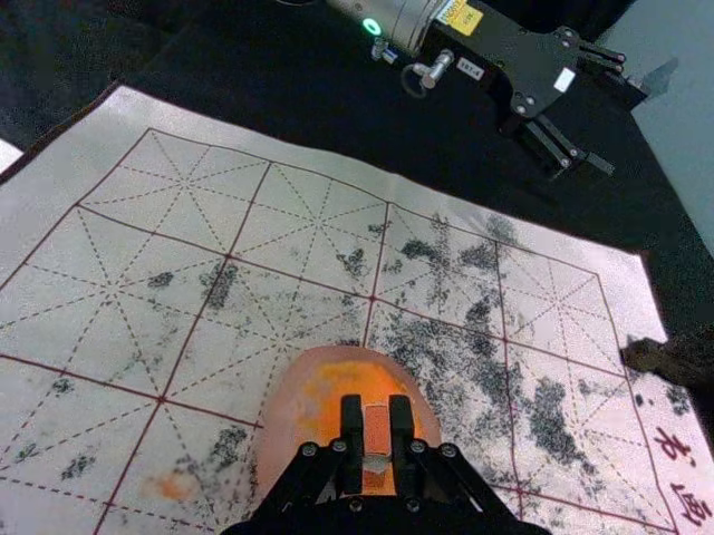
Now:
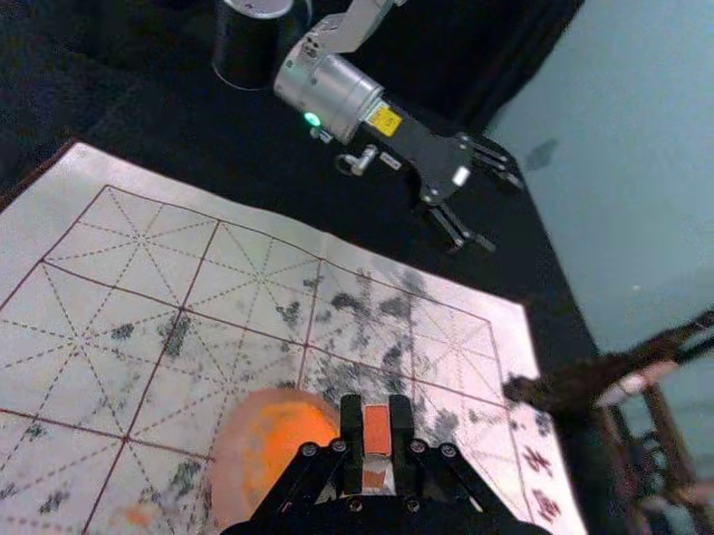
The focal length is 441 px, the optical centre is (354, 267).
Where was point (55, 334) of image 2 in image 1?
[87, 282]
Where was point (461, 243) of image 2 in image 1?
[567, 164]
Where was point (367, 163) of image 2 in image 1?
[441, 71]
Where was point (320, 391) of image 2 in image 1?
[390, 352]
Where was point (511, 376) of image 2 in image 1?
[631, 340]
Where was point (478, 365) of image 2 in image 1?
[586, 325]
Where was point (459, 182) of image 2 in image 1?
[561, 88]
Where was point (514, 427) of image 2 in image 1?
[639, 402]
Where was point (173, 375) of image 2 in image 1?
[216, 328]
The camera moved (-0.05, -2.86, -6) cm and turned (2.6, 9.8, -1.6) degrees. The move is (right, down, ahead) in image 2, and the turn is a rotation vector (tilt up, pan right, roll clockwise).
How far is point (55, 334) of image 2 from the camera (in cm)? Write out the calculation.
In image 1: (87, 282)
Lens distortion: small
Without the rotation = (87, 282) rotated by (-2.6, -9.8, 1.6) degrees = (-31, 296)
Disparity in x = -31 - 55 = -86 px
Pixels from centre = -31 - 354 = -385 px
Depth = (focal length * move right - pixels from centre * move ahead) / disparity = (441 * (-0.05) - (-385) * (-6)) / (-86) = (-22.05 - 2310) / (-86) = -2332.05 / (-86) = 27.1 cm
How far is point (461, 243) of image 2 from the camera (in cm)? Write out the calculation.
In image 1: (567, 164)
Lens distortion: small
Without the rotation = (567, 164) rotated by (-2.6, -9.8, 1.6) degrees = (481, 195)
Disparity in y = 195 - 243 = -48 px
Pixels from centre = 195 - 267 = -72 px
Depth = (focal length * move down - pixels from centre * move ahead) / disparity = (441 * (-2.86) - (-72) * (-6)) / (-48) = (-1261.26 - 432) / (-48) = -1693.26 / (-48) = 35.3 cm
